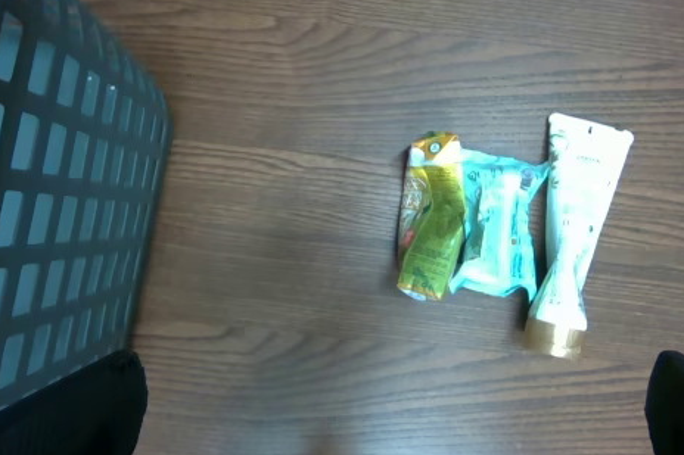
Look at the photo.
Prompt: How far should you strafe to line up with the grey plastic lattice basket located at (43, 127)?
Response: Left 16.6cm

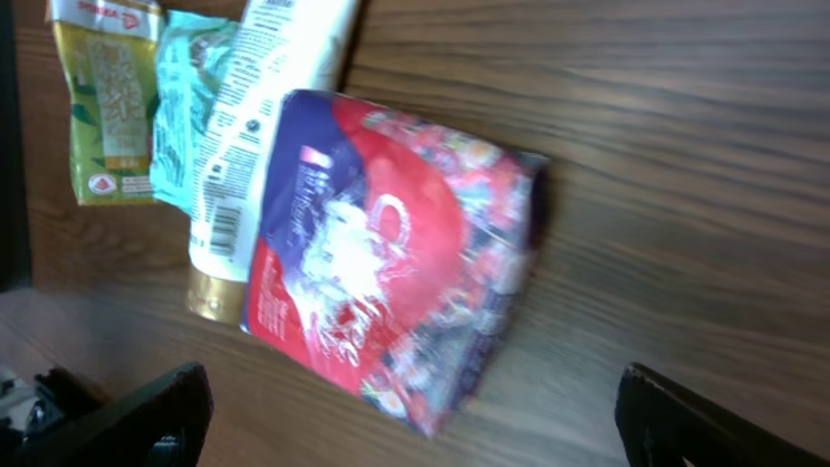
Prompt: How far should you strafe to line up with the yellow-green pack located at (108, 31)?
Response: Left 18.3cm

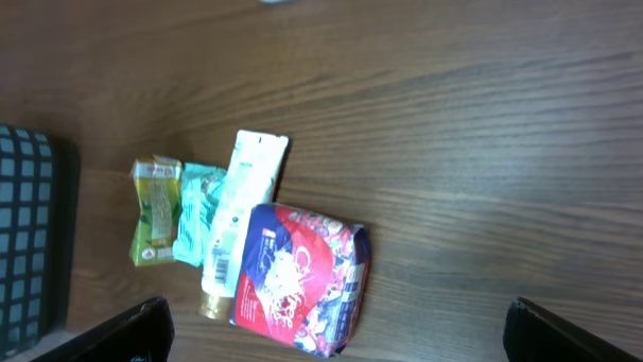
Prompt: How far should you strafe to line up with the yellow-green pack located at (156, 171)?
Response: Left 22.2cm

